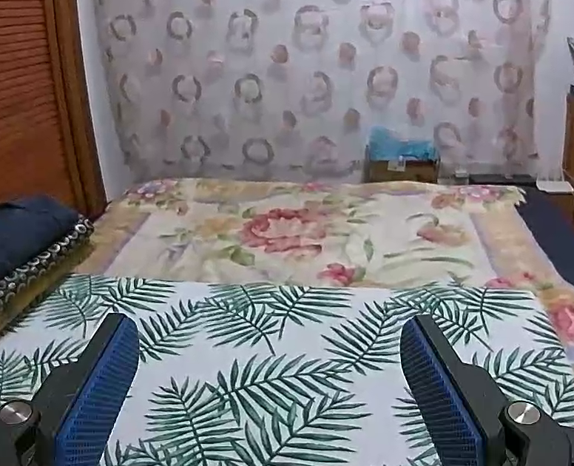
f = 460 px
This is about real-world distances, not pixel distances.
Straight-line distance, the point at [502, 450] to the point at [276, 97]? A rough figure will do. roughly 7 ft
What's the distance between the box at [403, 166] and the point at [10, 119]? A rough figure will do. Close to 5 ft.
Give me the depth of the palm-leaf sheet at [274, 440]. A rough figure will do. 1 ft or so.
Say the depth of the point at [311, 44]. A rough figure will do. Maybe 6 ft.
